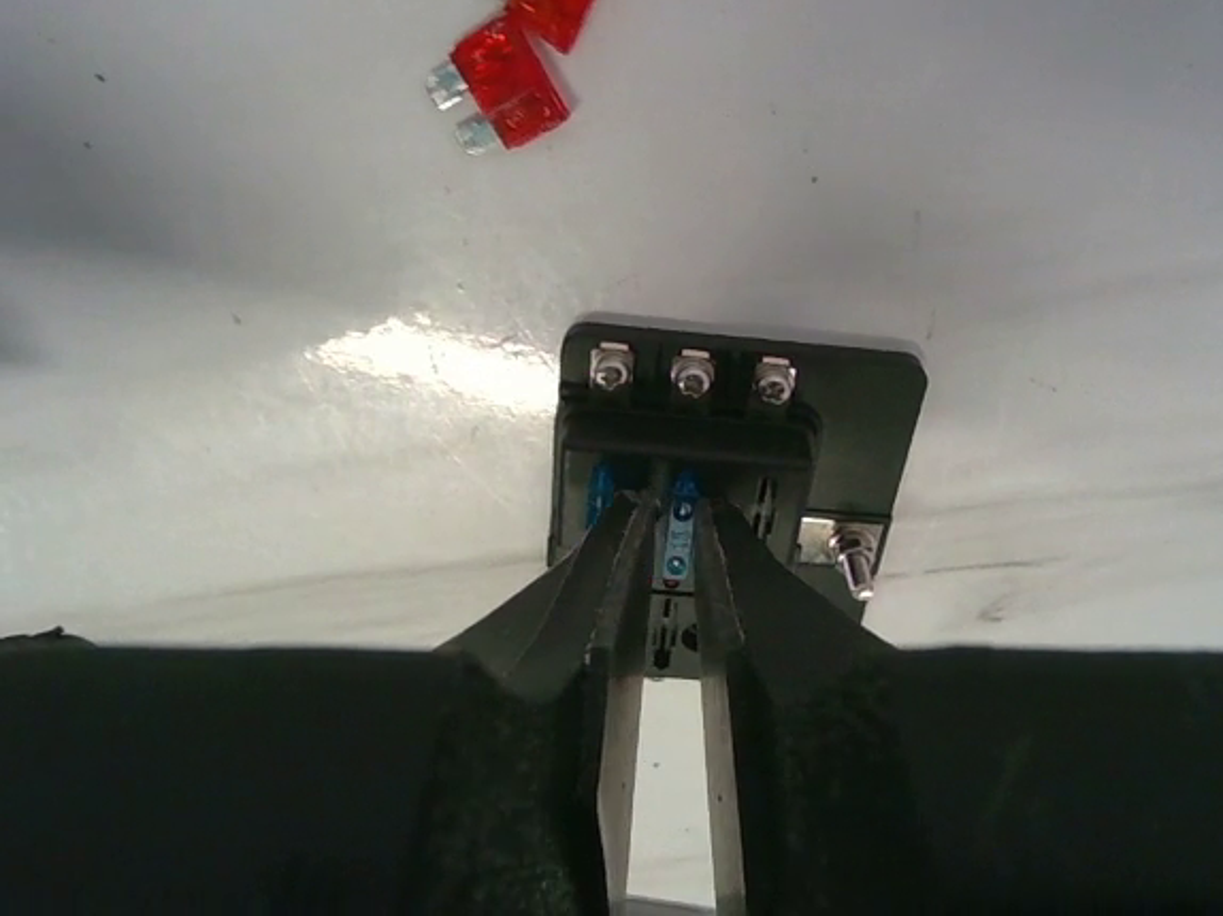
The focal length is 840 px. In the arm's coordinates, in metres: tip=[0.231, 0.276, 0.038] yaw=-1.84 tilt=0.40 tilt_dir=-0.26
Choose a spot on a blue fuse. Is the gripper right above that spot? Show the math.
Blue fuse: at (685, 495)
Going straight down, the gripper lands at: (657, 485)
Error right in the image ~ 0.005 m
Error up in the image ~ -0.001 m
Image right, in the arm's axes = (cos(yaw), sin(yaw)) = (cos(-1.84), sin(-1.84)) = (-0.266, -0.964)
Image up, in the arm's axes = (-sin(yaw), cos(yaw)) = (0.964, -0.266)
Move = error right * image right + error up * image up = 0.005 * (-0.266, -0.964) + (-0.001) * (0.964, -0.266) = (-0.002, -0.005) m
Target = tip + move = (0.231, 0.276) + (-0.002, -0.005) = (0.229, 0.271) m
Length of the move = sqrt((-0.002)**2 + (-0.005)**2) = 0.005 m
Lined up (within 0.02 m)? 0.005 < 0.02, so yes
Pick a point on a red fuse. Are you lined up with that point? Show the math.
Red fuse: at (495, 64)
Going straight down, the gripper lands at: (657, 485)
Error right in the image ~ -0.025 m
Error up in the image ~ 0.073 m
Image right, in the arm's axes = (cos(yaw), sin(yaw)) = (cos(-1.84), sin(-1.84)) = (-0.266, -0.964)
Image up, in the arm's axes = (-sin(yaw), cos(yaw)) = (0.964, -0.266)
Move = error right * image right + error up * image up = -0.025 * (-0.266, -0.964) + 0.073 * (0.964, -0.266) = (0.077, 0.005) m
Target = tip + move = (0.231, 0.276) + (0.077, 0.005) = (0.308, 0.281) m
Length of the move = sqrt(0.077**2 + 0.005**2) = 0.077 m
Lined up (within 0.02 m)? 0.077 >= 0.02, so no
